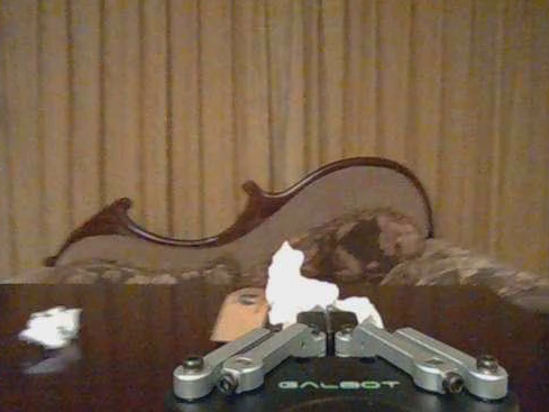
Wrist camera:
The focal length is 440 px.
(1) distance from camera to point <226, 18>? Measure in feet. No need to be exact.
Solution: 8
(2) distance from camera to point <193, 210>? Measure in feet. No need to be exact.
Solution: 8
(3) distance from camera to point <49, 145>? Measure in feet. No need to be exact.
Solution: 8
(4) distance from camera to point <364, 246>? Measure in feet. No need to be exact.
Solution: 5
(5) distance from camera to point <354, 155>? Measure in feet. No need to be exact.
Solution: 8
